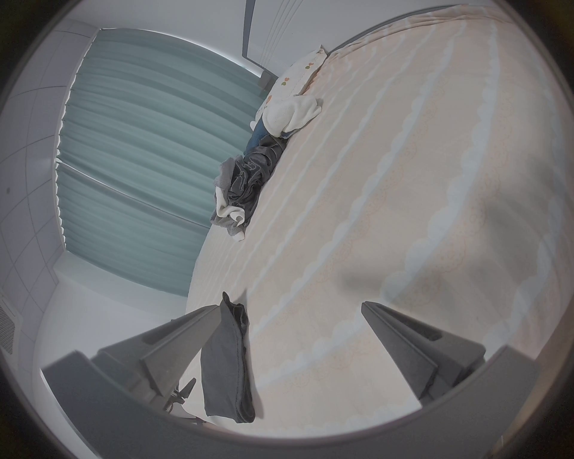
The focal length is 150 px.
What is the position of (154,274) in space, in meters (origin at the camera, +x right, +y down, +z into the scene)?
(-2.034, 0.684, 1.891)

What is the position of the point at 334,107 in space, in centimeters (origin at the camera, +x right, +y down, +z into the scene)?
(10.0, -25.4, 26.2)

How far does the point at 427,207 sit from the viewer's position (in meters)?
0.09

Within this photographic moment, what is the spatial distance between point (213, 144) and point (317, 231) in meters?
1.60

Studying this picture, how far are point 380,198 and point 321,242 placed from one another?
0.261 feet

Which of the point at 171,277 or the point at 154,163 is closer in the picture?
the point at 154,163

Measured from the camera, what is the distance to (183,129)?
3.757 feet

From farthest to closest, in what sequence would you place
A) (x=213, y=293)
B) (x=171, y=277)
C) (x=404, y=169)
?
(x=171, y=277) → (x=213, y=293) → (x=404, y=169)

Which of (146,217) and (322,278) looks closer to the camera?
(322,278)

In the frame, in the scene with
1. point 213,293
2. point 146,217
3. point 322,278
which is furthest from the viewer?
point 146,217

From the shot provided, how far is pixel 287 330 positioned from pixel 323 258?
3.83 inches

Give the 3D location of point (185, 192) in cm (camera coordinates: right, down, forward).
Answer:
(-110.7, -40.7, 150.0)

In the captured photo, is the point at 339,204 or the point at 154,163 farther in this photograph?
the point at 154,163

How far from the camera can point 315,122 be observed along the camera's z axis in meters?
0.31

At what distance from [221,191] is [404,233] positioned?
421 mm

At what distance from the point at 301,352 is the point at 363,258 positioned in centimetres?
11.6

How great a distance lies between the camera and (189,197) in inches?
60.76

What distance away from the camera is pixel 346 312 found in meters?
0.12

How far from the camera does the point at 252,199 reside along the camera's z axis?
1.447 feet

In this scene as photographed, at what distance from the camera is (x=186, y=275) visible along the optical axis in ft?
6.98

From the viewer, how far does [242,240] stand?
0.42 m

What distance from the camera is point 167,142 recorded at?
115.7 centimetres

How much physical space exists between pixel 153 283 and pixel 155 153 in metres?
2.01
